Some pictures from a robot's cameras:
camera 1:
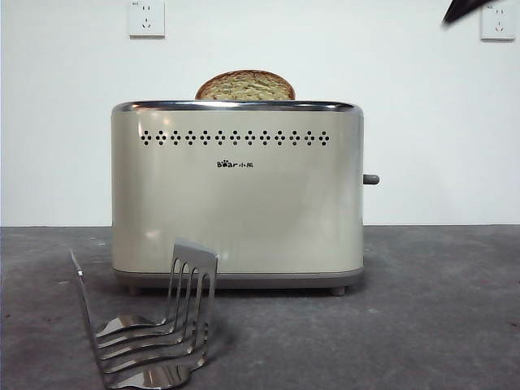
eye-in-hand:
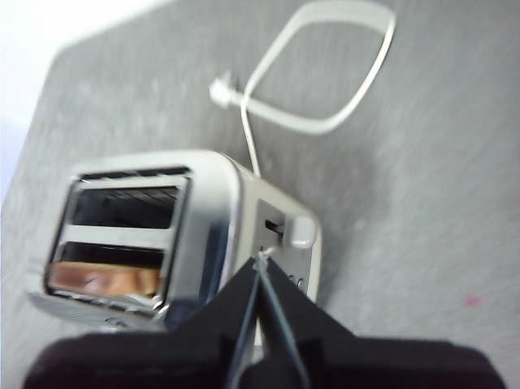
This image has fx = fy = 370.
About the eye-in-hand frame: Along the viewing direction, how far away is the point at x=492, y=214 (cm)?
about 33.3 cm
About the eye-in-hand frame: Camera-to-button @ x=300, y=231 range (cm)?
about 27.8 cm
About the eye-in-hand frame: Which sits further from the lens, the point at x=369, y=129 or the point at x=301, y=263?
the point at x=369, y=129
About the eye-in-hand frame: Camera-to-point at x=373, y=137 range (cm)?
about 41.4 cm
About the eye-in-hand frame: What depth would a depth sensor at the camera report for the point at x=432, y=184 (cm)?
about 36.7 cm
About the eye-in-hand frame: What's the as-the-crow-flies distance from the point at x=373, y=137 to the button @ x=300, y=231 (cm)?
about 19.0 cm
